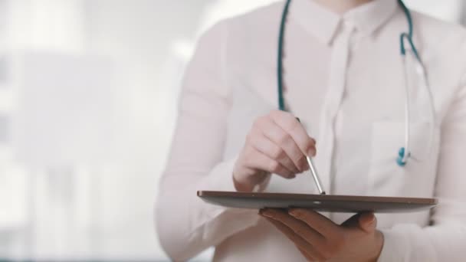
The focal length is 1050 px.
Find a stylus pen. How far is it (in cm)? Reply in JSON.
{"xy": [314, 171], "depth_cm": 117.8}
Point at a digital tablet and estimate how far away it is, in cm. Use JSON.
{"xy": [317, 202], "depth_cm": 104.7}
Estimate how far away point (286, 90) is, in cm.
137.5
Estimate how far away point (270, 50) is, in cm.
141.4
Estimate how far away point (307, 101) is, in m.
1.36
